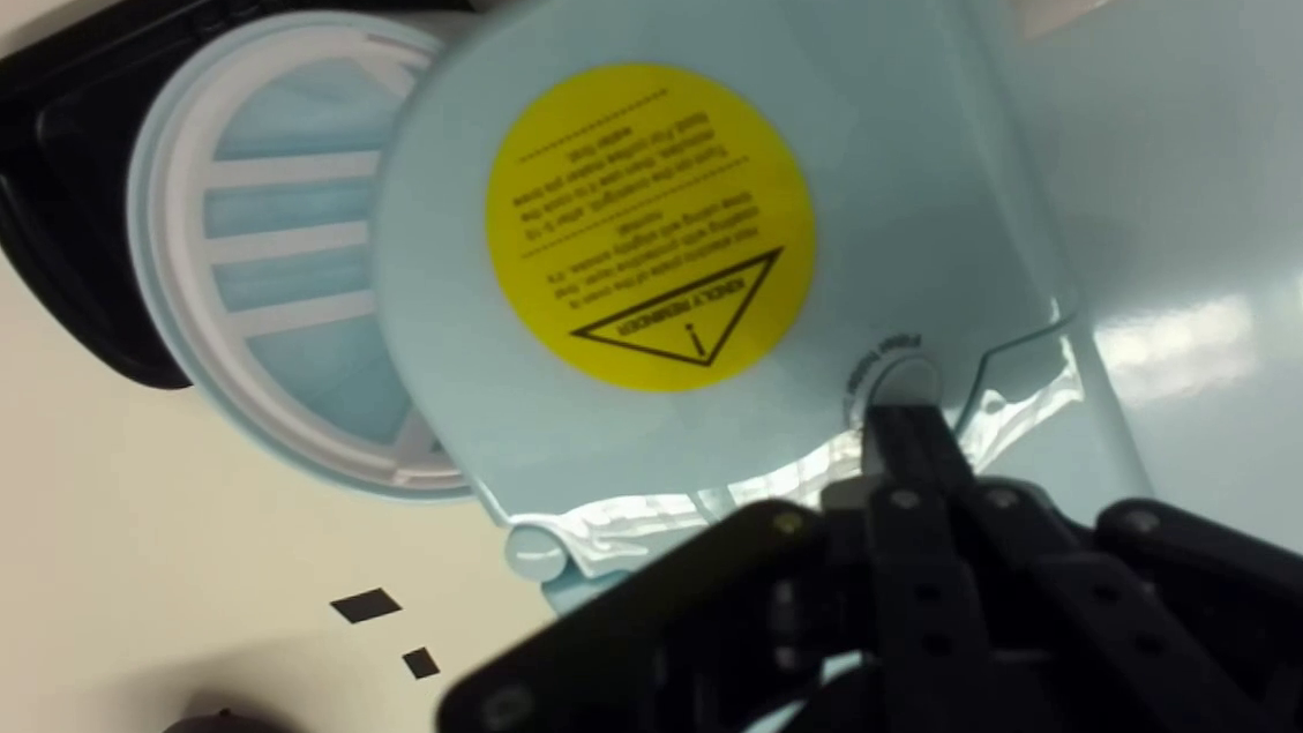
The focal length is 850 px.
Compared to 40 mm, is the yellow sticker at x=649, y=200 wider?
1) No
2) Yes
2)
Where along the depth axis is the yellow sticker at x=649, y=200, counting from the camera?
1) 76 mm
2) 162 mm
2)
